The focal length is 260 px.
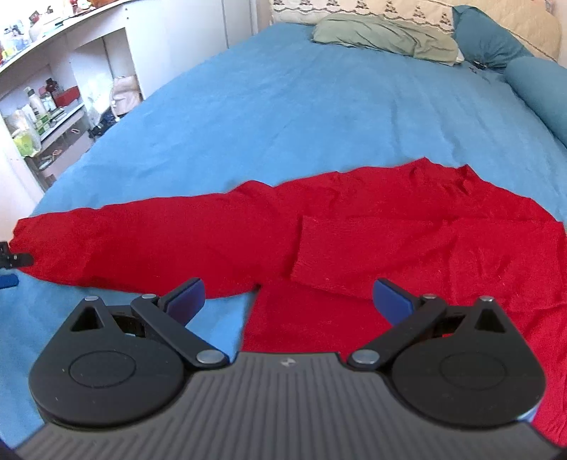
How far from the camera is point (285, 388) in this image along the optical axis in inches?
1.96

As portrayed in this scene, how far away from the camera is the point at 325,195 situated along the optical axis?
303mm

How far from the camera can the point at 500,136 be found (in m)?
0.476

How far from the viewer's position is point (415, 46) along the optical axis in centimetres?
86.2

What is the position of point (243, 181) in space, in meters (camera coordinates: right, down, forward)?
(-0.056, -0.059, 0.318)

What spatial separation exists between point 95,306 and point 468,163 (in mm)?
508

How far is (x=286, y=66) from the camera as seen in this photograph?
695 millimetres

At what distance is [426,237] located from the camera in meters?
0.258

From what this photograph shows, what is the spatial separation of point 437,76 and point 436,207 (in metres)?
0.798

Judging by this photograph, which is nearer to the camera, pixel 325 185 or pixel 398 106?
pixel 325 185

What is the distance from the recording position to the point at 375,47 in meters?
0.910

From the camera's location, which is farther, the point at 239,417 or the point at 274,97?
the point at 274,97

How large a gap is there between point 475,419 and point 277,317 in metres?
0.177

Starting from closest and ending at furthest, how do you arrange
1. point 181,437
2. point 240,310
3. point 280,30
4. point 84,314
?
point 181,437 < point 84,314 < point 240,310 < point 280,30

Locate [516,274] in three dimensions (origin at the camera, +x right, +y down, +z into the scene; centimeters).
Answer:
(26.2, 5.1, 22.0)

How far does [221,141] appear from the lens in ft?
1.257

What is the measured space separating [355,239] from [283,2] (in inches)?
64.22

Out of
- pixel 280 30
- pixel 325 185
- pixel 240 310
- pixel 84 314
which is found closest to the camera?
pixel 84 314

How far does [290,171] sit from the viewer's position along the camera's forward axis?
13.14 inches

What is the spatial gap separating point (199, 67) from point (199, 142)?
0.500 meters

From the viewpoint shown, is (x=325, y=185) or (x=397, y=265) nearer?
(x=397, y=265)

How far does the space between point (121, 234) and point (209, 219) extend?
10.4 cm

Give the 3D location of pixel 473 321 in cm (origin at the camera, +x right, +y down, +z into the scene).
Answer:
(6.0, 3.0, 6.8)
